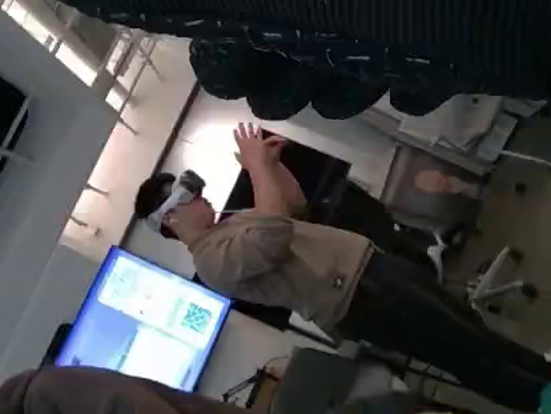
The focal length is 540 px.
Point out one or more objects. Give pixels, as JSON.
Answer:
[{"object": "headset", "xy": [173, 203]}]

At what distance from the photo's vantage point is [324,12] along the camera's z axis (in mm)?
75

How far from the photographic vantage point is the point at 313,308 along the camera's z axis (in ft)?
4.547

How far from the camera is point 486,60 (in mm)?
70

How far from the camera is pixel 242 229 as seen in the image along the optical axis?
1.341 meters

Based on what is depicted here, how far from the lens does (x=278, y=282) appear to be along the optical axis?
1.375 metres

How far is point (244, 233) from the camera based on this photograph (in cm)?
133.1

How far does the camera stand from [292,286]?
4.492ft
